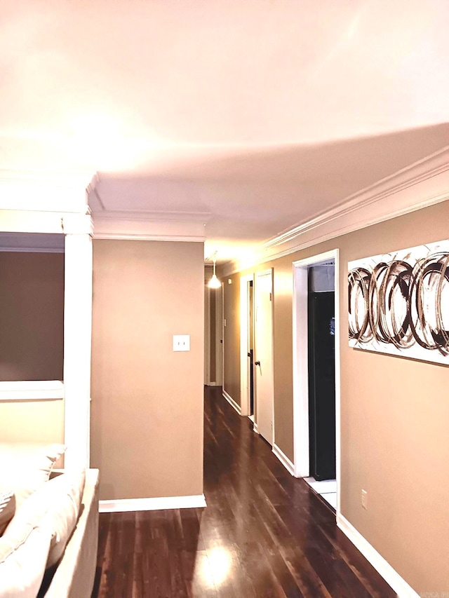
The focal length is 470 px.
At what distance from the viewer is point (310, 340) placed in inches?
172

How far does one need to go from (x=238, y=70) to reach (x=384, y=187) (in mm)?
1549

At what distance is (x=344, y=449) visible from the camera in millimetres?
3363

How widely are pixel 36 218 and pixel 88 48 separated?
1399mm

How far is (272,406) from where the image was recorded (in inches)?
206

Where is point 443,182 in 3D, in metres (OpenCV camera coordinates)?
(1.06, -0.56, 2.25)

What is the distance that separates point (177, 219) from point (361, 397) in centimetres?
191

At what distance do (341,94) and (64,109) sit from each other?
3.28ft

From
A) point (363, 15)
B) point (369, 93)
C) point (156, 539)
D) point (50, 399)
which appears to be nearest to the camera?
point (363, 15)

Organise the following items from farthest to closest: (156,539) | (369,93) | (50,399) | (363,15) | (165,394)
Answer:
(165,394)
(156,539)
(50,399)
(369,93)
(363,15)

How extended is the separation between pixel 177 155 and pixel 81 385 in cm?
136

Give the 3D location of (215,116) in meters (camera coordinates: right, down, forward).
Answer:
(-0.03, -0.69, 1.76)

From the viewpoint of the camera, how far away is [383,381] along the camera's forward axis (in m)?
2.83

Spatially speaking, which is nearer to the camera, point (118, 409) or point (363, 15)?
point (363, 15)

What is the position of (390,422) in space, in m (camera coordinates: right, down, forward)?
(0.98, 0.73, 2.75)

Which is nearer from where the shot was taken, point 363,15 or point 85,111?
point 363,15

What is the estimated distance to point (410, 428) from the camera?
2543mm

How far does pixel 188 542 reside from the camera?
3.12m

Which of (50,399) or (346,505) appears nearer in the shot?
(50,399)

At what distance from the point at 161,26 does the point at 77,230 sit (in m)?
1.54

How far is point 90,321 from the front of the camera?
2.68 metres

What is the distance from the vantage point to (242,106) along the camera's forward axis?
5.52ft

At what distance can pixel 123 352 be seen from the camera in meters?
3.68
